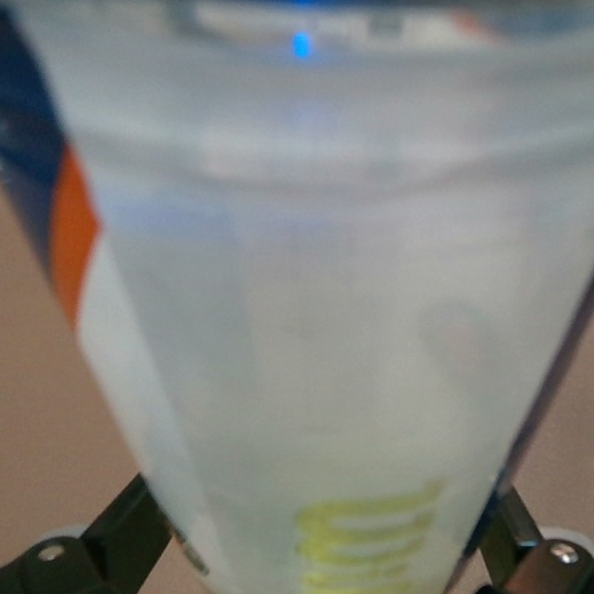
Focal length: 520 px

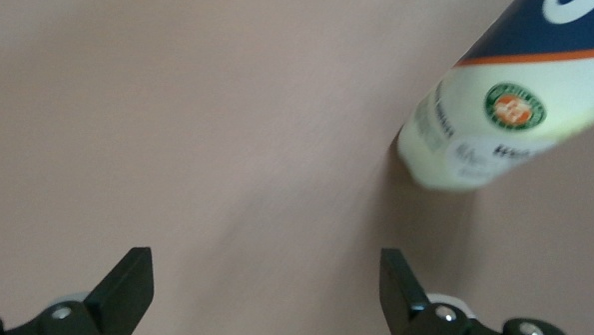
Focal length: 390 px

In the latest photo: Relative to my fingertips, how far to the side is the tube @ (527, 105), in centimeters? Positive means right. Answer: 12.6
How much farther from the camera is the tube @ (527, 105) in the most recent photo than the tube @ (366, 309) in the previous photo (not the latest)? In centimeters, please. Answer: 4.4
